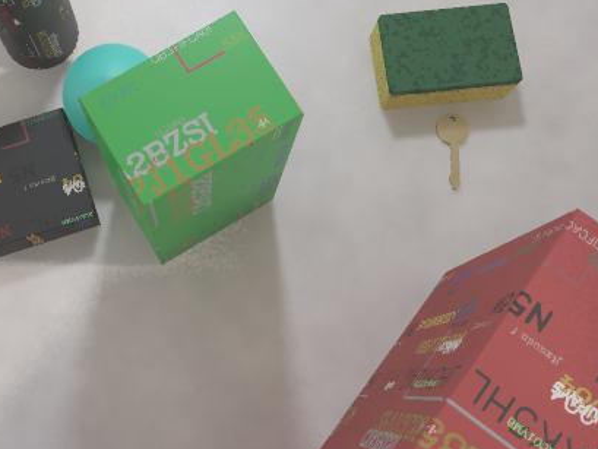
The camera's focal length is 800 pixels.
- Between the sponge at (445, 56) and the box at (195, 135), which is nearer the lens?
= box
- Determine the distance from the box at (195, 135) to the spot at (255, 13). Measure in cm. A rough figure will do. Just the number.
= 23
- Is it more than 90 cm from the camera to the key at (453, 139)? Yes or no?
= No
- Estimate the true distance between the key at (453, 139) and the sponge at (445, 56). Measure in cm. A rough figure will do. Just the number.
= 6
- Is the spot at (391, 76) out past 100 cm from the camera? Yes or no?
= No
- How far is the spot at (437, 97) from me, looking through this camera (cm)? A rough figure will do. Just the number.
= 55
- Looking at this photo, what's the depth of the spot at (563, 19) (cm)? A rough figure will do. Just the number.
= 59
